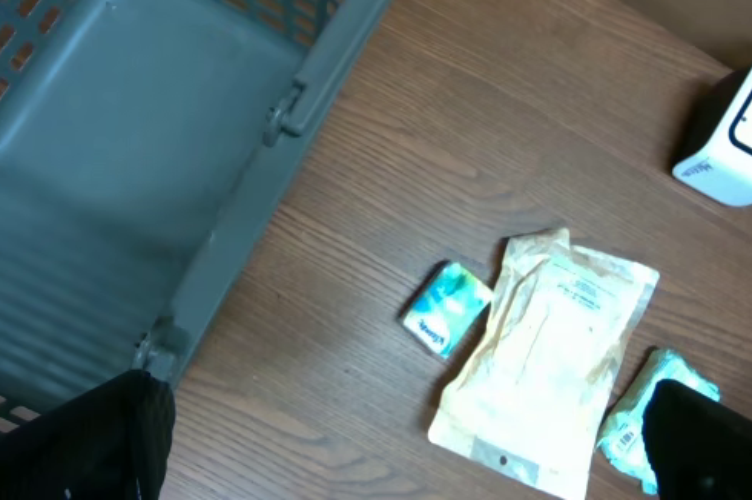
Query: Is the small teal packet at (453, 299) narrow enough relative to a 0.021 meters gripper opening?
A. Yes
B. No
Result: B
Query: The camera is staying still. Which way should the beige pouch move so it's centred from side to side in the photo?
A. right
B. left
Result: B
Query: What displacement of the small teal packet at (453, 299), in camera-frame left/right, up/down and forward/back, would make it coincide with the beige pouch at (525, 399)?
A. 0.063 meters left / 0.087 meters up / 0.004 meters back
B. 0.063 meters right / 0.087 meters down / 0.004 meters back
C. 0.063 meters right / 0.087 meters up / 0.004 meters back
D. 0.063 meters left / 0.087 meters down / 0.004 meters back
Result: B
